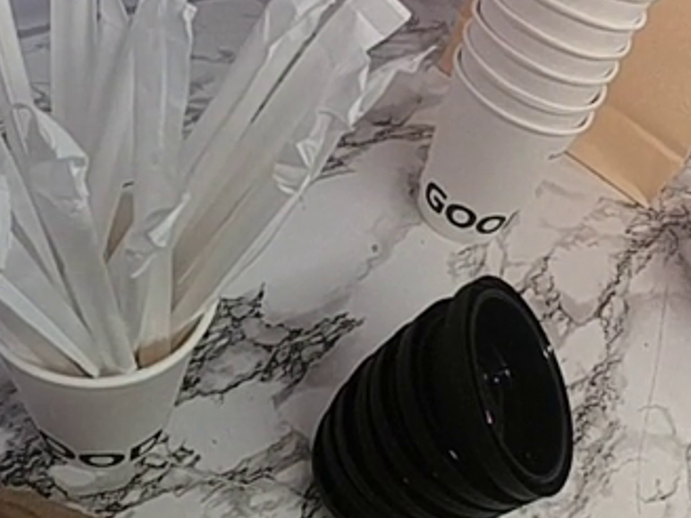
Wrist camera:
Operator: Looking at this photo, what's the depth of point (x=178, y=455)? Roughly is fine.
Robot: roughly 12 inches
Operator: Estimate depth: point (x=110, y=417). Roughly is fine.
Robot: roughly 9 inches
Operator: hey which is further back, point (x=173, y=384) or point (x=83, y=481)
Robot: point (x=83, y=481)
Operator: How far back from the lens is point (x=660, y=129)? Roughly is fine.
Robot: roughly 19 inches
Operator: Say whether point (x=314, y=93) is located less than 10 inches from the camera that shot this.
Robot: yes
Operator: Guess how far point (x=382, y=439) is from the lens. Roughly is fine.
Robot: roughly 10 inches
